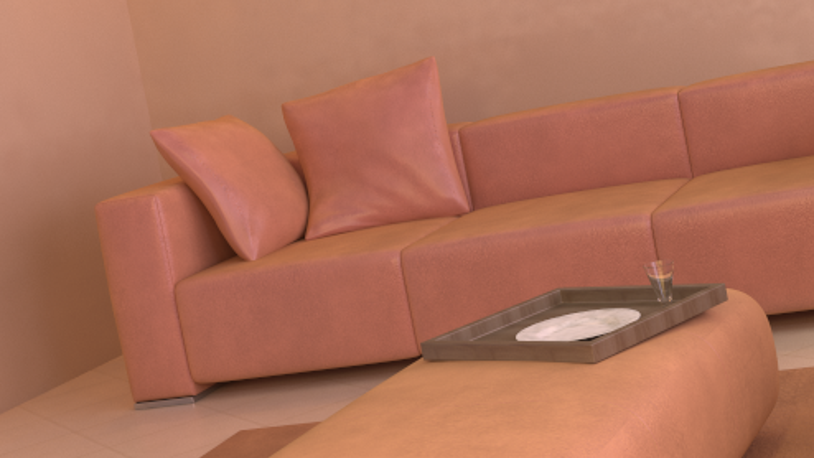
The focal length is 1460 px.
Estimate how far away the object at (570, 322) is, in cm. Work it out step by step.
Edges: (515, 337), (640, 315)
Actual span ≈ 24.0 cm
Span in the image = sqrt((640 - 515)^2 + (337 - 315)^2) = 127 px
Depth = focal length * actual span / span in the image = 1460 * 24.0 / 127 = 275.9 cm
